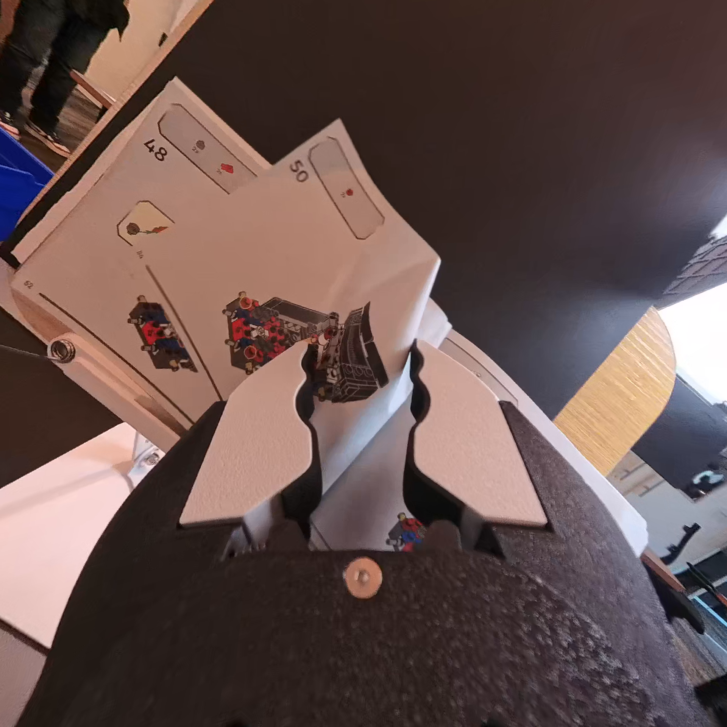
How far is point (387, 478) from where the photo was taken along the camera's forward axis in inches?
6.20

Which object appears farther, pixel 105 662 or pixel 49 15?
pixel 49 15

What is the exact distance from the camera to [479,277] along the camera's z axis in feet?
0.541

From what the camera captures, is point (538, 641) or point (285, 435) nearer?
point (538, 641)

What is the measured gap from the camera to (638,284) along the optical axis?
171 millimetres

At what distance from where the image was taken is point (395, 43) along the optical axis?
16.2cm

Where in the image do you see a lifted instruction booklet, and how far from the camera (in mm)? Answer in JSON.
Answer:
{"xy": [275, 244], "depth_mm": 143}

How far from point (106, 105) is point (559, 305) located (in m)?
2.101

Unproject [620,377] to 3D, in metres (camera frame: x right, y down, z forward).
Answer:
(0.146, 0.008, 0.174)

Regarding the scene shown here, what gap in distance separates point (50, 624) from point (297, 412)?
240mm

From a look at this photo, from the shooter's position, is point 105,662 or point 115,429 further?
point 115,429

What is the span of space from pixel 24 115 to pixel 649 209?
12.239 ft

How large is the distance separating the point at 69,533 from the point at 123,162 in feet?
0.819

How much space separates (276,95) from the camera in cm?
15.7

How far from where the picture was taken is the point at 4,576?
0.186 m

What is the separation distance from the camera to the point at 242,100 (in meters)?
0.156

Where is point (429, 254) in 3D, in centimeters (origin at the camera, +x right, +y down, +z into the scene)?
(3.2, -5.3, 14.7)

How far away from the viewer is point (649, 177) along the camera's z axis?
6.65 inches
